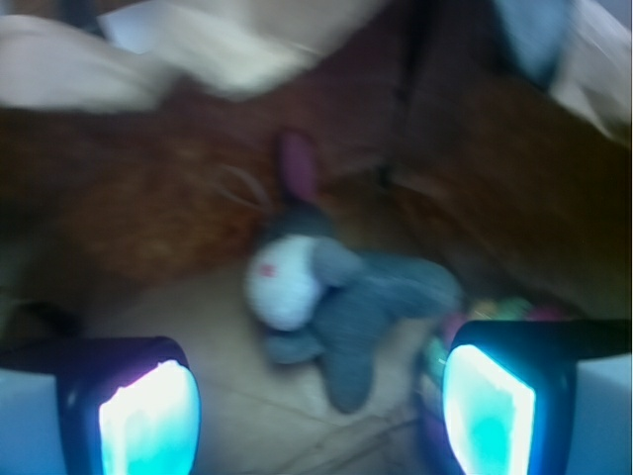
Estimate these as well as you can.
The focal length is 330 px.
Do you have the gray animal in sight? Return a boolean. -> true
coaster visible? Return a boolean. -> false
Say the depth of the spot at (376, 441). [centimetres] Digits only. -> 10.8
